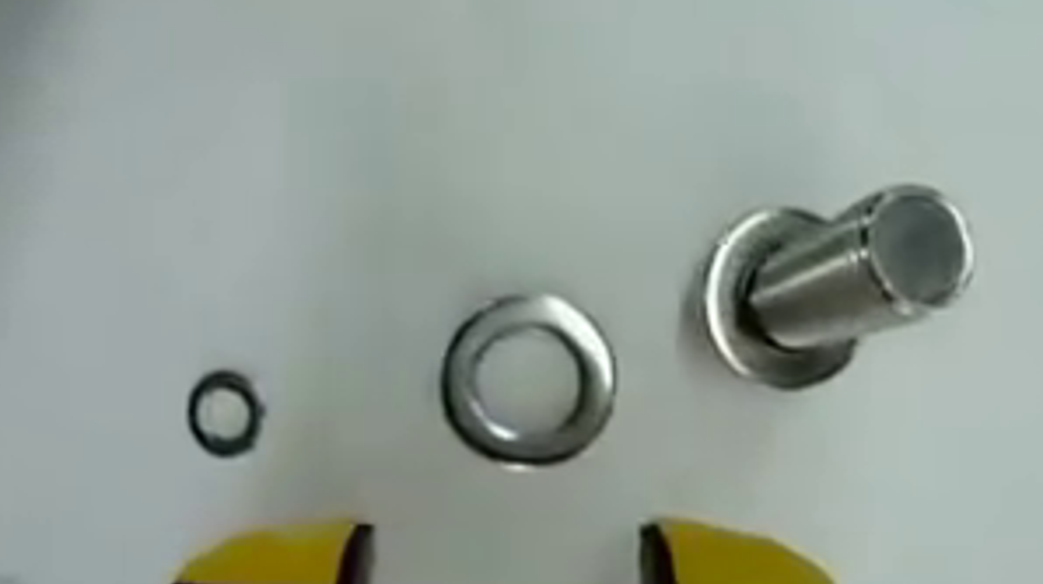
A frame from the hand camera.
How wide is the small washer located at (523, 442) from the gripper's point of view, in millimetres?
I'd put it at 35 mm.
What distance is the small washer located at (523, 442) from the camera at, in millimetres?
I'd say 144 mm.
